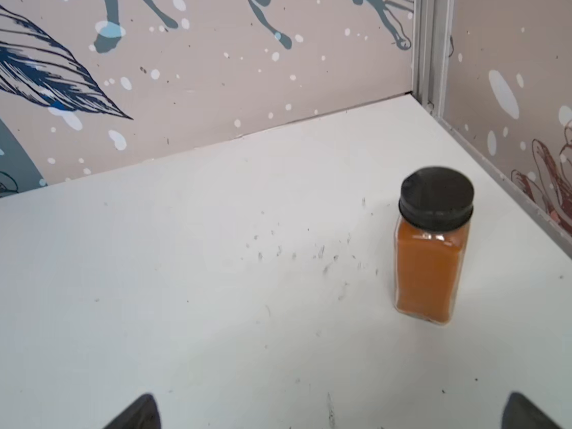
quick q: point [481, 408] under 10 cm from the cam? Reply YES or NO.
Answer:
NO
Between point [254, 79] and point [477, 309], how far is it (cm)?
Answer:
39.6 cm
How far do you reckon the spice jar seen at [431, 252] is from point [364, 286] (cm)?
Answer:
9.5 cm
Please tell me the depth of the spice jar seen at [431, 252] as seen from the camera. Measure in cm.
Answer:
19.8 cm
Estimate the distance that separates point [24, 408] and point [481, 408]. Measure in cm.
Answer:
32.1 cm
Am I right that point [245, 98] is closer to the camera than point [102, 14], or not? Reply YES or NO.
Answer:
NO
is point [254, 79] nearer to camera compared to point [24, 408]
Reply YES or NO.
Answer:
NO
Please determine how far apart point [245, 98] and point [102, 14] are. Measure in cm.
Answer:
18.3 cm
